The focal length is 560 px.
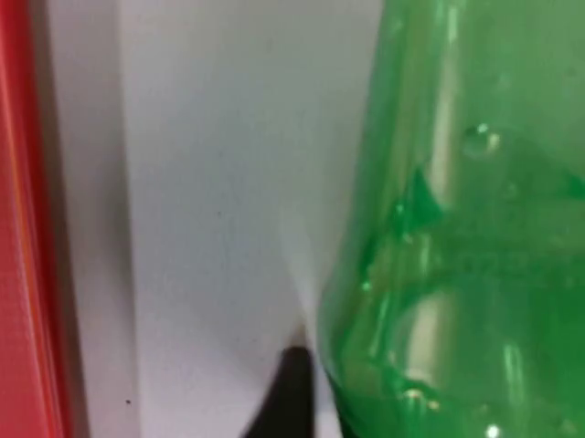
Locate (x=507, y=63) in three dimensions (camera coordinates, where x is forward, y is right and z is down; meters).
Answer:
(0.094, 0.036, -0.029)

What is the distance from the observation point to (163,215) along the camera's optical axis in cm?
11.2

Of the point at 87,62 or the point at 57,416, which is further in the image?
the point at 57,416

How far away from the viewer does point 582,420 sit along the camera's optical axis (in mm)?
107

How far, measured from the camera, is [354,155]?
0.106 meters

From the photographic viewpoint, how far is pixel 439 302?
103mm

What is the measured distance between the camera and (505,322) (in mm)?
103

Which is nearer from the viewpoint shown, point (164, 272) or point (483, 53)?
point (483, 53)

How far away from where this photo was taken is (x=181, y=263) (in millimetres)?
115

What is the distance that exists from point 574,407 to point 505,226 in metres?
0.038

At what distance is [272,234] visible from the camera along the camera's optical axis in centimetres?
11.3

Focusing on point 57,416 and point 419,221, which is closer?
point 419,221

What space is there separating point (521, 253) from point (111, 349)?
3.37 inches

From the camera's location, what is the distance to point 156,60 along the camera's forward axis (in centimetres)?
10.1

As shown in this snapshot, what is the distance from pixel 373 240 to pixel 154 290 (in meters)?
0.047

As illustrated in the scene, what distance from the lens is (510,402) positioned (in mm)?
106

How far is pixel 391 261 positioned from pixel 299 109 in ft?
0.110

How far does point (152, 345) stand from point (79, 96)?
0.054 metres

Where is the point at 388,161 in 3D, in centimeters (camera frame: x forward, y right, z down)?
(10.3, 1.8, -1.4)

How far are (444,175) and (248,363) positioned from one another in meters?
0.059

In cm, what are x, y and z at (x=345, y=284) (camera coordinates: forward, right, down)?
(11.2, 1.1, 1.0)
